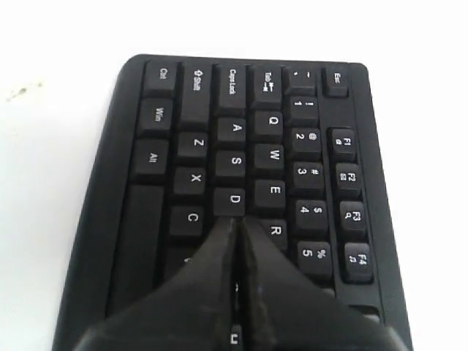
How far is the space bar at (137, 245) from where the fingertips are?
57 mm
